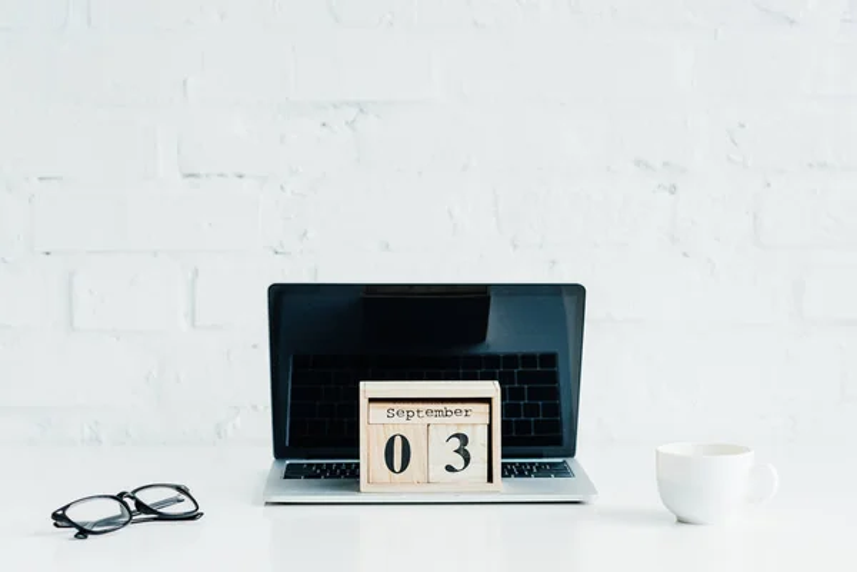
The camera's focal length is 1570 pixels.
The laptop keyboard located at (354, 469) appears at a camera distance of one hundred fifty-two centimetres.
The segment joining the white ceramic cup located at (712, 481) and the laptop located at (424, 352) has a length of thirty-three centimetres.
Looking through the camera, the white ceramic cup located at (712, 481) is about one hundred thirty-five centimetres away.
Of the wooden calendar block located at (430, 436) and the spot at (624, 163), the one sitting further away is the spot at (624, 163).
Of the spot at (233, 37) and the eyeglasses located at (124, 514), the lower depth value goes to the eyeglasses located at (124, 514).
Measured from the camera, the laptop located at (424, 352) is one hundred fifty-five centimetres away.
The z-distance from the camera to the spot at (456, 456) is one hundred forty-three centimetres.
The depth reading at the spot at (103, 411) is one hundred seventy-five centimetres.
